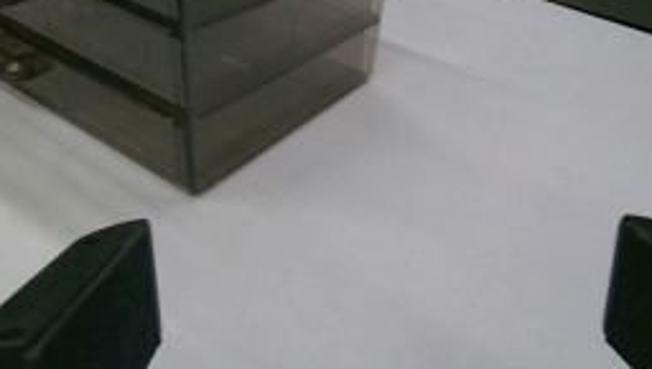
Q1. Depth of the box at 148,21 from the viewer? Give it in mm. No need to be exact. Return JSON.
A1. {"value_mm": 187}

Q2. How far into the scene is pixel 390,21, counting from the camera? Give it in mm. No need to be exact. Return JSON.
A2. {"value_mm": 374}

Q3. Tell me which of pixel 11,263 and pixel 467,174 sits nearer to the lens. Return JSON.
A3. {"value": "pixel 11,263"}

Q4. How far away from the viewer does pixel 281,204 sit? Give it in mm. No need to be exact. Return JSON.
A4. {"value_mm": 223}

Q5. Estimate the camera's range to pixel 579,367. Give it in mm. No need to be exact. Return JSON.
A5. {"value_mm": 176}

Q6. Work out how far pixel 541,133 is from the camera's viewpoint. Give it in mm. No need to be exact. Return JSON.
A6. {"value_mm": 284}

